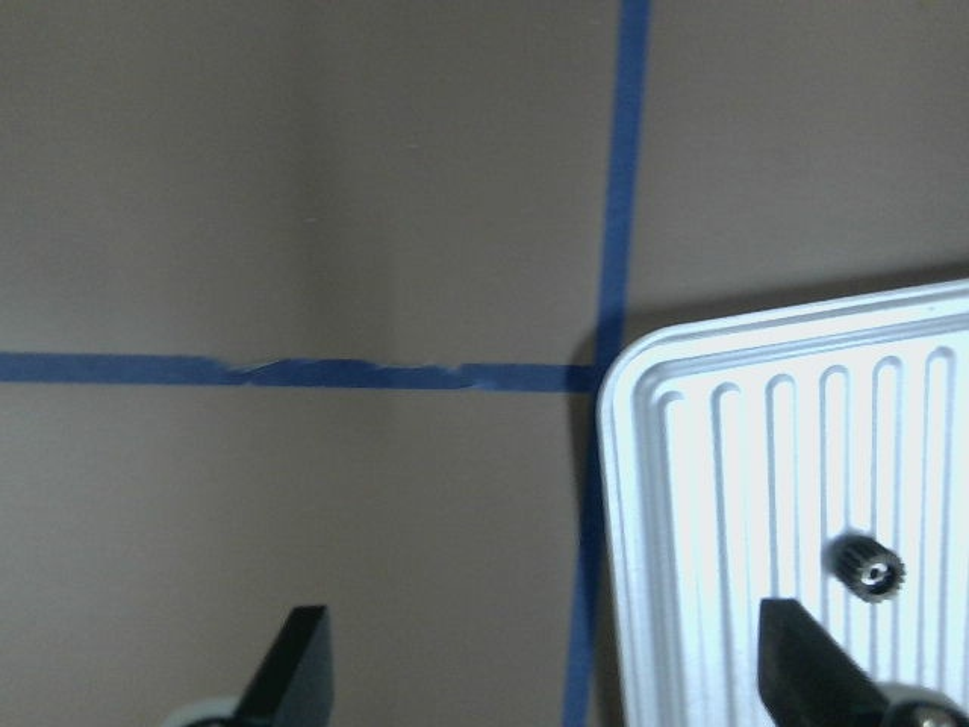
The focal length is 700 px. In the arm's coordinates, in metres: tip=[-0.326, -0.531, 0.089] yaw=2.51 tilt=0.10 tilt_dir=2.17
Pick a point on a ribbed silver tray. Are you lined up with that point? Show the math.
Ribbed silver tray: pixel (765, 435)
Going straight down, the gripper lands at: (495, 483)
Gap right in the picture ≈ 0.102 m
Gap up in the picture ≈ 0.014 m
Picture right, in the arm's axes = (cos(yaw), sin(yaw)) = (cos(2.51), sin(2.51)) = (-0.807, 0.590)
Picture up, in the arm's axes = (-sin(yaw), cos(yaw)) = (-0.590, -0.807)
Move = gap right × picture right + gap up × picture up = 0.102 × (-0.807, 0.590) + 0.014 × (-0.590, -0.807) = (-0.091, 0.049) m
Target = tip + move = (-0.326, -0.531) + (-0.091, 0.049) = (-0.417, -0.482) m
Distance to move = √((-0.091)² + 0.049²) = 0.103 m
Lined up (within 0.02 m)? 0.103 ≥ 0.02, so no
